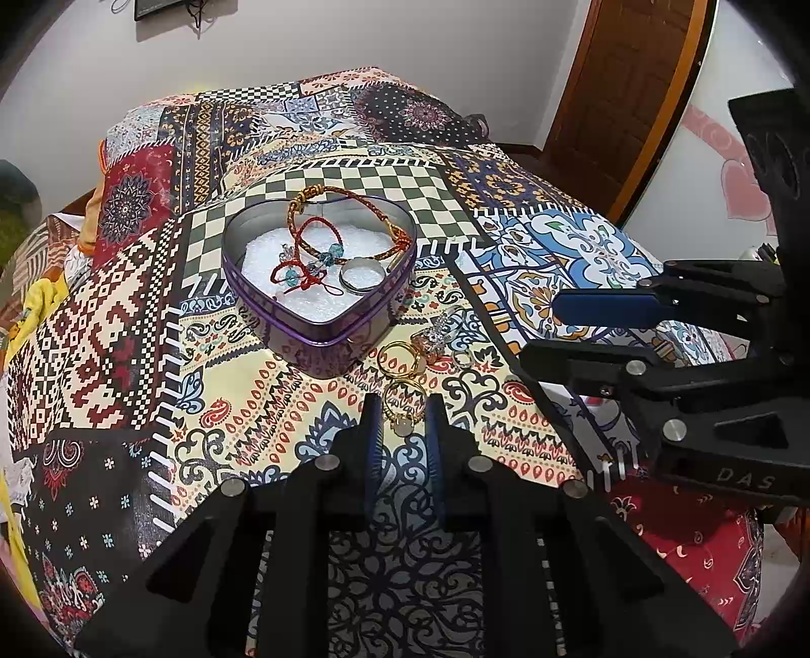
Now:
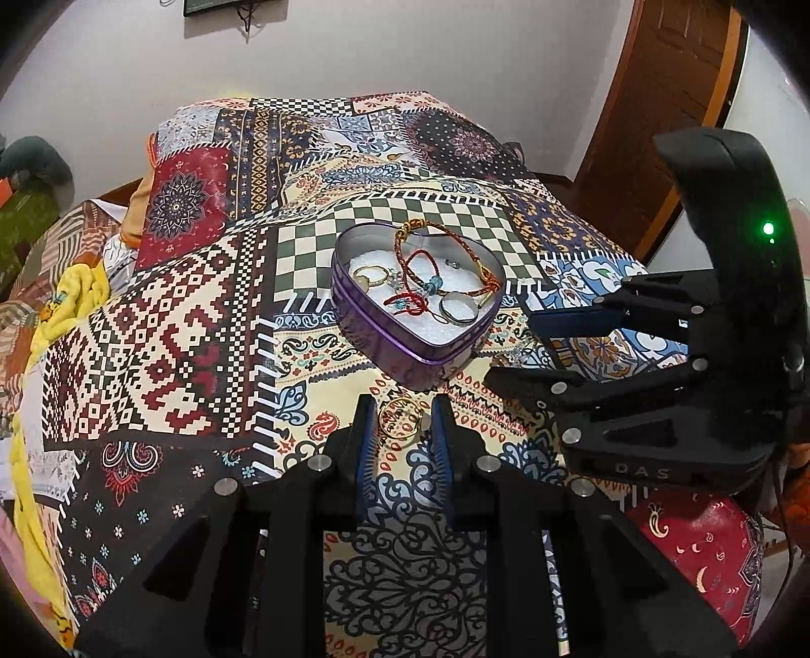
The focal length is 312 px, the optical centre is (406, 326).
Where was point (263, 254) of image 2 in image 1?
[177, 242]
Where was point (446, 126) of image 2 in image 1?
[395, 99]
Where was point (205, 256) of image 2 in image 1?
[128, 252]
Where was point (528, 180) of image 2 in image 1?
[483, 145]
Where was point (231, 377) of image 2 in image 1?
[143, 370]
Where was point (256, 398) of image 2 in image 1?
[163, 388]
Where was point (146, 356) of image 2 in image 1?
[78, 357]
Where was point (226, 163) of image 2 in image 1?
[170, 160]
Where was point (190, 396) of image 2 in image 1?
[110, 392]
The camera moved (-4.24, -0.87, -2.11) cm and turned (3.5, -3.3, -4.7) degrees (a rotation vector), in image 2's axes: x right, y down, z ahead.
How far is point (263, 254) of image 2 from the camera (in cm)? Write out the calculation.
Match in image 1: (177, 242)
Lens distortion: too large to triangulate
Estimated depth ≈ 20.0 cm
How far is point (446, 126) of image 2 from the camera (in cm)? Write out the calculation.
Match in image 1: (395, 99)
Lens distortion: too large to triangulate
Estimated depth ≈ 58.2 cm
